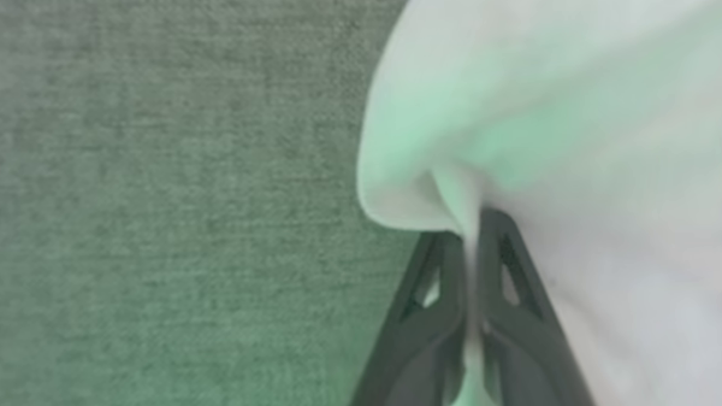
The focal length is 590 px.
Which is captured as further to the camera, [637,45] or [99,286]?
[99,286]

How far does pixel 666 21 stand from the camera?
81 millimetres

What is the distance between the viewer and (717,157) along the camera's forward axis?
0.089 meters

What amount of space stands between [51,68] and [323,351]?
0.200 ft

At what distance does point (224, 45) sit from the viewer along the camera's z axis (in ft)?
0.304

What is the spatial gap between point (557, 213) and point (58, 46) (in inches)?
3.20

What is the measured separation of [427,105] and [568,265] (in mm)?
35

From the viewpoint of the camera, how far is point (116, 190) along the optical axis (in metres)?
0.100

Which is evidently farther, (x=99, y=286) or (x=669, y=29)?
(x=99, y=286)

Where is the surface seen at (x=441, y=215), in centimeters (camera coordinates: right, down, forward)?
(1.2, 0.2, 9.1)

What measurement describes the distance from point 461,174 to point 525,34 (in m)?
0.023

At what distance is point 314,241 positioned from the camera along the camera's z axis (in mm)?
98

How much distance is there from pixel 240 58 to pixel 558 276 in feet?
0.198

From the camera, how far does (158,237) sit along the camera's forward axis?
0.101 m

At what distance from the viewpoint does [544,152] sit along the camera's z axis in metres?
0.089

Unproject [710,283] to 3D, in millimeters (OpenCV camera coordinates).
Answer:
(61, 15, 96)

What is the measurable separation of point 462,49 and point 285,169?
33 millimetres

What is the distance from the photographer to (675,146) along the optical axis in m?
0.089

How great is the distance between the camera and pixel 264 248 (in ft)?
0.326

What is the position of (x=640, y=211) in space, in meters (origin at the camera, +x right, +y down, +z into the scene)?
(0.046, 0.002, 0.093)
